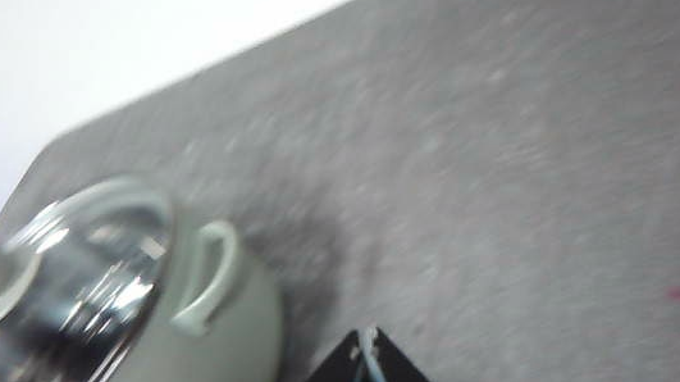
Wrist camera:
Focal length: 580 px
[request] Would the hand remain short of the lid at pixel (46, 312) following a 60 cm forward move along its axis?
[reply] no
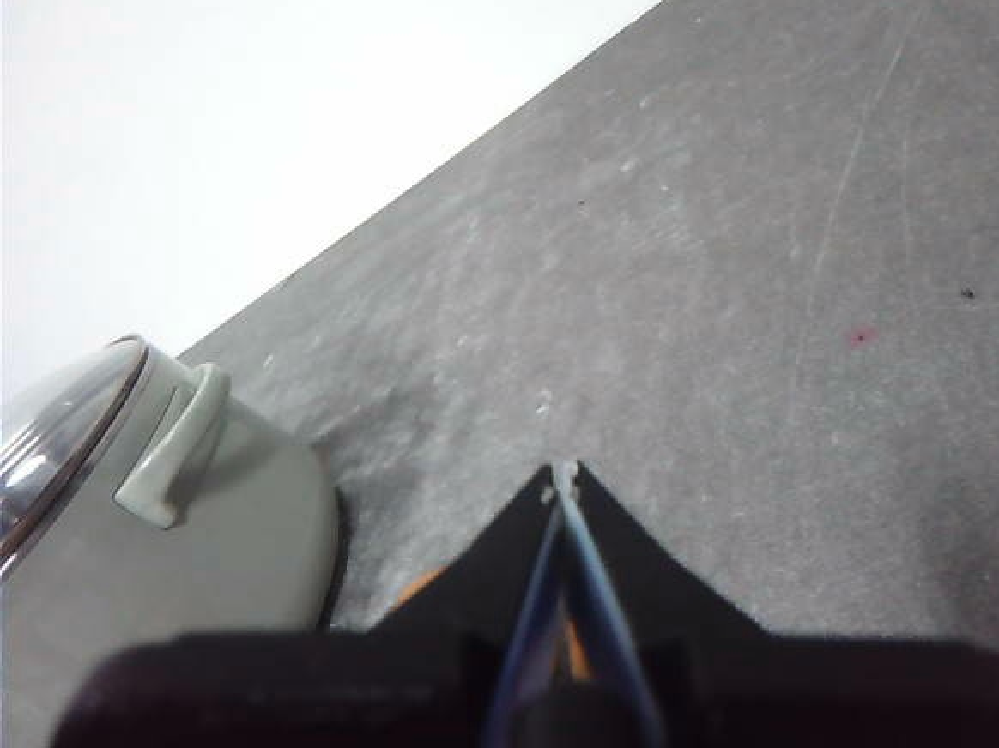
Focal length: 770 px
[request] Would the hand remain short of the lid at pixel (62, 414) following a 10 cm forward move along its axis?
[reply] yes
